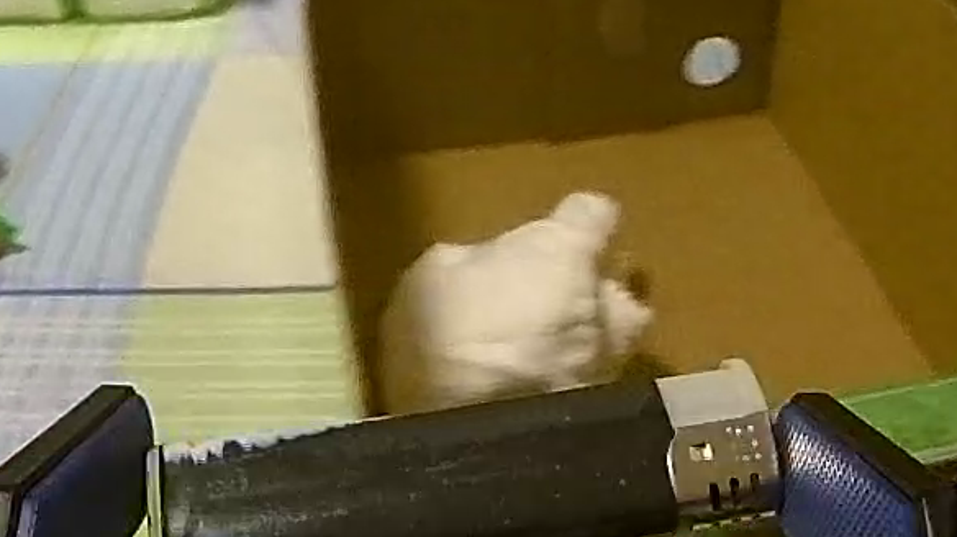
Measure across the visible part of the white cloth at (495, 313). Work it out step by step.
Physical span ≈ 8.4 cm
Edges: (380, 349), (614, 278)
Span in the image = √((614 − 380)² + (349 − 278)²) = 245 px
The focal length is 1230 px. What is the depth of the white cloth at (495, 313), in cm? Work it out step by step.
Distance = focal length × physical span / span in the image = 1230 × 8.4 / 245 = 42.2 cm
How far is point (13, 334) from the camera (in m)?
0.459
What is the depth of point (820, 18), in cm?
49.7
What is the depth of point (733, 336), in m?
0.452
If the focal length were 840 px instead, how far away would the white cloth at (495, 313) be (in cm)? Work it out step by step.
Distance = focal length × physical span / span in the image = 840 × 8.4 / 245 = 28.8 cm
